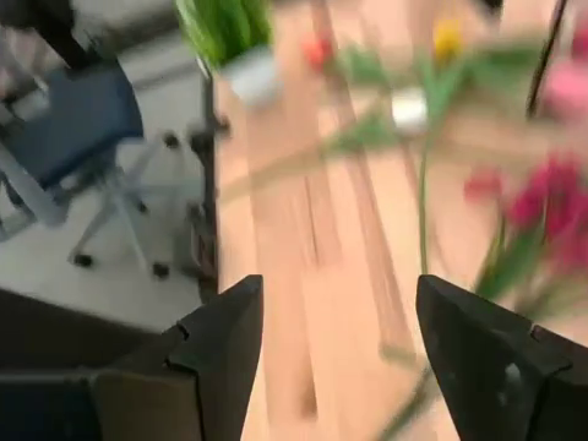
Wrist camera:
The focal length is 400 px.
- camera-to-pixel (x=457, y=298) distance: 0.09 m.
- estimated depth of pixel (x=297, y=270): 0.41 m.
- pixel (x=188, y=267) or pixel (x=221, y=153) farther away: Pixel (x=221, y=153).
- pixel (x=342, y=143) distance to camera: 0.45 m.
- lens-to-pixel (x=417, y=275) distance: 0.37 m.
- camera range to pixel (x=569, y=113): 0.40 m.
